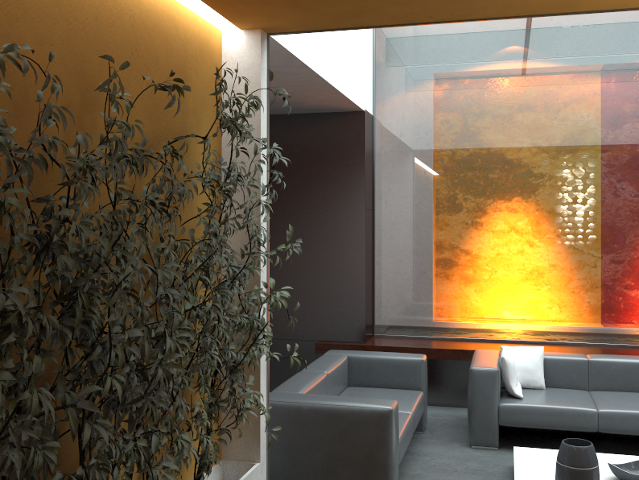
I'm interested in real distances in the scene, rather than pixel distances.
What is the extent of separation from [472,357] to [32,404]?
5682 millimetres

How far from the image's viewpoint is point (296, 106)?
23.3ft

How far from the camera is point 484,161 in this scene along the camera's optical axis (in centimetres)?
750

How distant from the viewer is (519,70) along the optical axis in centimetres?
739

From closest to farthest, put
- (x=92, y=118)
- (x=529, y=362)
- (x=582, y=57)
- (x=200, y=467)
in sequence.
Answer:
(x=92, y=118)
(x=200, y=467)
(x=529, y=362)
(x=582, y=57)

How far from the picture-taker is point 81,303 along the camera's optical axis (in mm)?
2313

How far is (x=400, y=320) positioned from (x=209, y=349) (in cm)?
494

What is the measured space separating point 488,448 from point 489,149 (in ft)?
10.3

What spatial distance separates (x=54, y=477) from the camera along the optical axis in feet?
6.69

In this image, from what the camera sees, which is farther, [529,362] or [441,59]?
[441,59]

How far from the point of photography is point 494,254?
7.50 meters

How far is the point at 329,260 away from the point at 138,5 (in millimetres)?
4432

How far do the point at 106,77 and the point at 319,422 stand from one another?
8.65ft

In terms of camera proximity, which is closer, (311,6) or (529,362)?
(311,6)

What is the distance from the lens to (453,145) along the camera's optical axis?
7.58m

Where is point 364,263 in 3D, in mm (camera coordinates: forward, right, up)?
(7369, 461, -244)

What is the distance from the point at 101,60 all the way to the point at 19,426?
1708 mm

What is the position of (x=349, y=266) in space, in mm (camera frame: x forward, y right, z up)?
(7406, 313, -279)

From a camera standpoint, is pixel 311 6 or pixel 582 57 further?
pixel 582 57

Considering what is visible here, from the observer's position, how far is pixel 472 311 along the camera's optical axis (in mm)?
7568

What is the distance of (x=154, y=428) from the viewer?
285 centimetres

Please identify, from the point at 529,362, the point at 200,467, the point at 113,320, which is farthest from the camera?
the point at 529,362

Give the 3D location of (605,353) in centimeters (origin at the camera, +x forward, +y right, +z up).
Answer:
(680, 272, -108)
